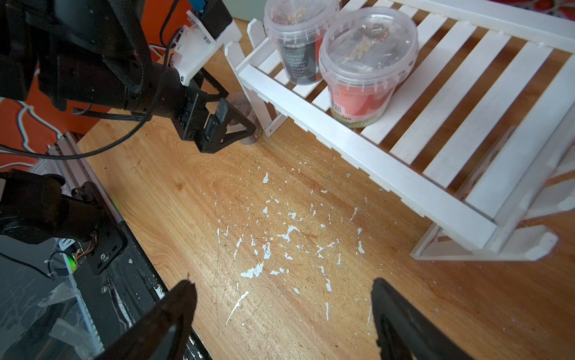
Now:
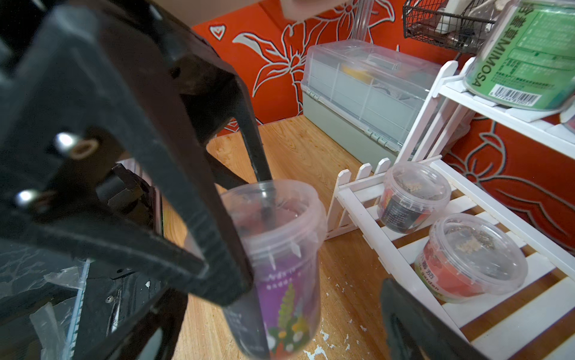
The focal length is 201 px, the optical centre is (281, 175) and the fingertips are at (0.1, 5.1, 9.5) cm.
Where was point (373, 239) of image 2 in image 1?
[284, 107]
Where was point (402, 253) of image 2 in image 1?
[318, 105]
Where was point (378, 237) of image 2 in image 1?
[289, 101]
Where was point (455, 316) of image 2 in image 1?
[374, 136]
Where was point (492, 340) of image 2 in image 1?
[410, 138]
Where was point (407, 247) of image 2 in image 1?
[320, 95]
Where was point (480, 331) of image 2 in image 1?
[399, 135]
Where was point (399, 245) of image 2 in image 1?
[312, 97]
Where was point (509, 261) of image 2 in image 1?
[402, 41]
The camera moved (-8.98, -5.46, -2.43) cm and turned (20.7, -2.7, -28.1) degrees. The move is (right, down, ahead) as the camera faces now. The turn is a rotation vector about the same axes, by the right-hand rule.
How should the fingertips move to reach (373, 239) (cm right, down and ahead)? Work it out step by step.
Match in image 1: (284, 107)
Lens distortion: small
Without the rotation = (284, 107) rotated by (-20.7, 2.7, 28.1) degrees = (306, 190)
Disparity in x = 306 - 373 = -67 px
Pixels from centre = 306 - 281 = 25 px
Depth = (focal length * move right - pixels from centre * move ahead) / disparity = (201 * (-8.98) - 25 * (-2.43)) / (-67) = (-1804.98 - (-60.75)) / (-67) = -1744.23 / (-67) = 26.0 cm
Right of the camera ~ 12.0 cm
Down from the camera ~ 7.7 cm
From the fingertips = (right, down, depth) - fingertips = (12.0, 7.7, 26.0) - (0.1, 5.1, 9.5) = (11.9, 2.6, 16.5) cm
Between the fingers? no
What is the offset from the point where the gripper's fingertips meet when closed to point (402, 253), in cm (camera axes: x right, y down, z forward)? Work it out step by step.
Match in image 1: (318, 105)
Lens distortion: small
Without the rotation = (318, 105) rotated by (-20.7, 2.7, 28.1) degrees = (337, 204)
Disparity in x = 337 - 402 = -65 px
Pixels from centre = 337 - 281 = 56 px
Depth = (focal length * move right - pixels from centre * move ahead) / disparity = (201 * (-8.98) - 56 * (-2.43)) / (-65) = (-1804.98 - (-136.08)) / (-65) = -1668.9 / (-65) = 25.7 cm
Right of the camera ~ 15.5 cm
Down from the camera ~ 9.4 cm
From the fingertips = (right, down, depth) - fingertips = (15.5, 9.4, 25.7) - (0.1, 5.1, 9.5) = (15.4, 4.3, 16.2) cm
Between the fingers? no
